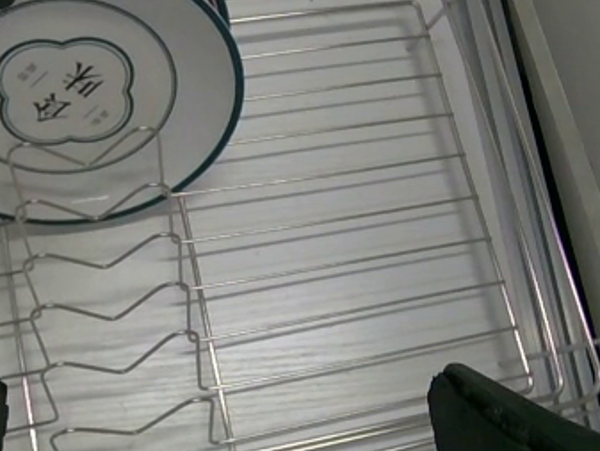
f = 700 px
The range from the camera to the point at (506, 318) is 475 millimeters.
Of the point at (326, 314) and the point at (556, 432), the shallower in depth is the point at (556, 432).
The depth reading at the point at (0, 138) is 363 millimeters.
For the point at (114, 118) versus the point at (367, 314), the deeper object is the point at (367, 314).
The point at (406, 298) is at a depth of 442 millimeters.
